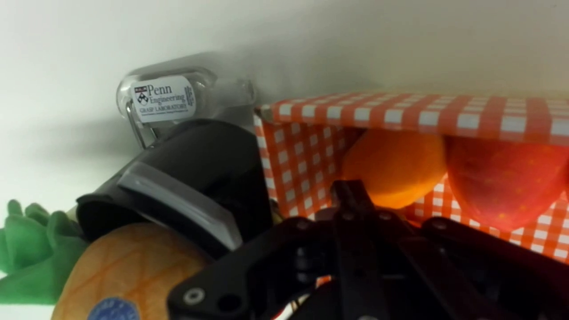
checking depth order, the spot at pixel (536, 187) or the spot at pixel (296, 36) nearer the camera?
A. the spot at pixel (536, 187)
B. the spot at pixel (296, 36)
A.
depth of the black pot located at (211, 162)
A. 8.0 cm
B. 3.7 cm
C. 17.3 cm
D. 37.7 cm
C.
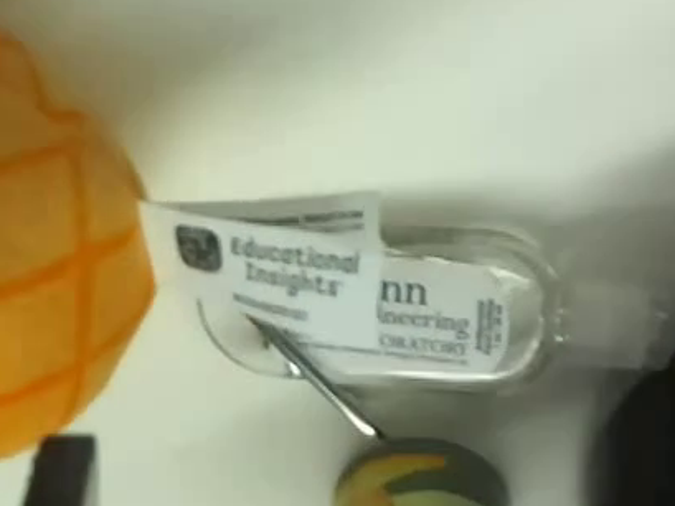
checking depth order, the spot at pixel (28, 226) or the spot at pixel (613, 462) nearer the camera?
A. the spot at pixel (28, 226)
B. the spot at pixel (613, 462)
A.
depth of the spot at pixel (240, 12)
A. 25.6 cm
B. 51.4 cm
A.
